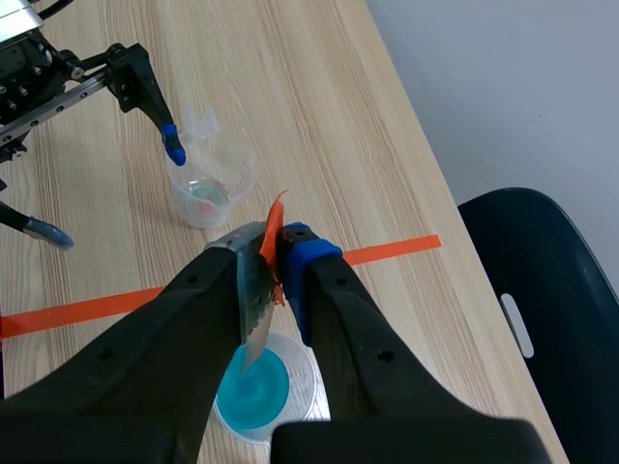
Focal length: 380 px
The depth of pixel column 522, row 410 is 508 mm.
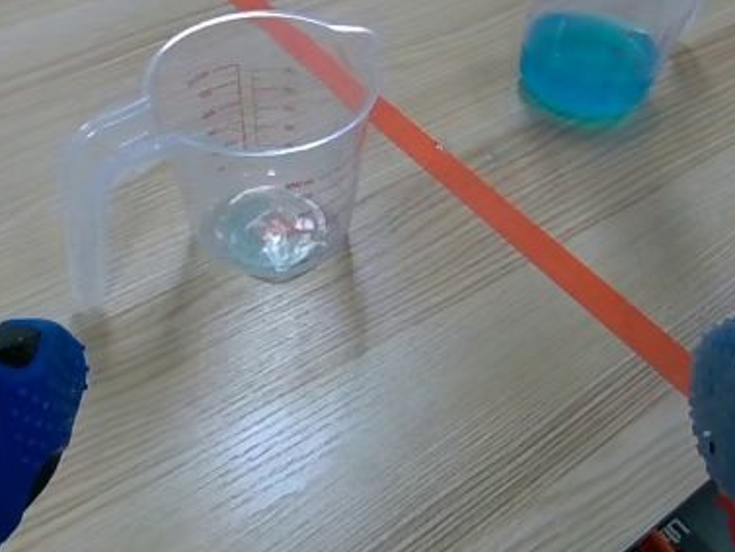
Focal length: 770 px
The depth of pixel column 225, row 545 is 271 mm.
